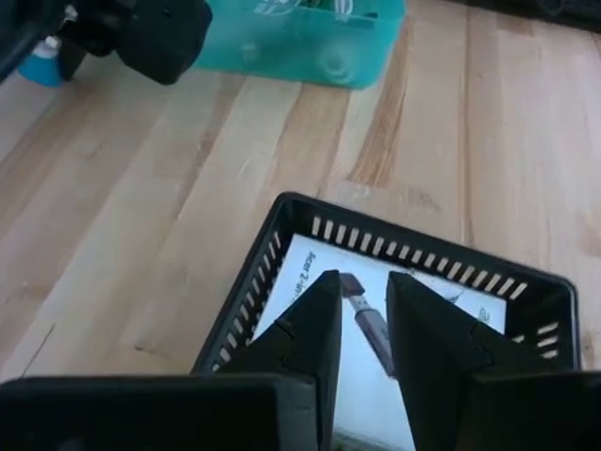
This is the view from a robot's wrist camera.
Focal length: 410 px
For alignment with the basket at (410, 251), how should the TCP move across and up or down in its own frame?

right by 2.9 centimeters and down by 3.2 centimeters

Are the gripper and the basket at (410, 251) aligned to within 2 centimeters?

no

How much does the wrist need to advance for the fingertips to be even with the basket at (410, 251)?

approximately 9.6 centimeters

